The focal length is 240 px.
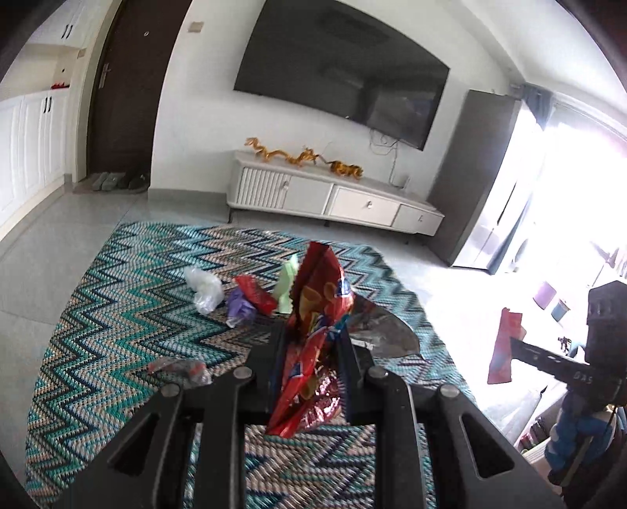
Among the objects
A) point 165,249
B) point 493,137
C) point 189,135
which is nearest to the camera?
point 165,249

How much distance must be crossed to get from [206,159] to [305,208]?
0.761 m

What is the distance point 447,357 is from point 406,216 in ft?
5.593

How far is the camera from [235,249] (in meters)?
0.411

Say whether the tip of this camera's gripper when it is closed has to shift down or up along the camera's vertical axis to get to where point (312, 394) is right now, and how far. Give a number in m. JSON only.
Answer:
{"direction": "down", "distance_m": 0.018}

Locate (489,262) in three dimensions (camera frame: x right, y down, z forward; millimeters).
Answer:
(2032, -11, 2173)

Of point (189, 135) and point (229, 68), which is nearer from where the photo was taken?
point (229, 68)

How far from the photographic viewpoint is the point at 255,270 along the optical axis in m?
0.385

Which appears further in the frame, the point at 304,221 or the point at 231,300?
the point at 304,221

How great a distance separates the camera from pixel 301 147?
5.062 ft

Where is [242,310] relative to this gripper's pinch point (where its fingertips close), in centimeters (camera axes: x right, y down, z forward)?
(-7.7, 1.9, 13.7)

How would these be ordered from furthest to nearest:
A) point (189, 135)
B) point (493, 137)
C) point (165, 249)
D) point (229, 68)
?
point (493, 137)
point (189, 135)
point (229, 68)
point (165, 249)

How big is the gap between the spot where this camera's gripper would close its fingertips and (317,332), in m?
0.038

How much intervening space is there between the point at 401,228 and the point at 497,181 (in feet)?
3.251

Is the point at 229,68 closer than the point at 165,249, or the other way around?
the point at 165,249

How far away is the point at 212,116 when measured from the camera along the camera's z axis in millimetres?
1234

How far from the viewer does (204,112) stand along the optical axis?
1.202 metres

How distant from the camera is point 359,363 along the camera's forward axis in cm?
8.3

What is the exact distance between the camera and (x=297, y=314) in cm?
10.8

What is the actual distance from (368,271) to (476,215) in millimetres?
1806

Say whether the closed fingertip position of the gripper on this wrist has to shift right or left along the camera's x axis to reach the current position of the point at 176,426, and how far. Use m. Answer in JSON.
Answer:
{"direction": "left", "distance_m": 0.039}

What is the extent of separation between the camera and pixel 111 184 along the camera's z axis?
4.349 ft

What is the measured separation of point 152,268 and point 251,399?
1.085 feet

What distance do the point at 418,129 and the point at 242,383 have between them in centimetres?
213.7

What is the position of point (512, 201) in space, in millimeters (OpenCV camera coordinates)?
(1976, -606, 1671)

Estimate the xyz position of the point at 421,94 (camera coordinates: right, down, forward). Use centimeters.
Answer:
(88.9, -134.9, 142.4)

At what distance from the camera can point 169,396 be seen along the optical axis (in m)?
0.060
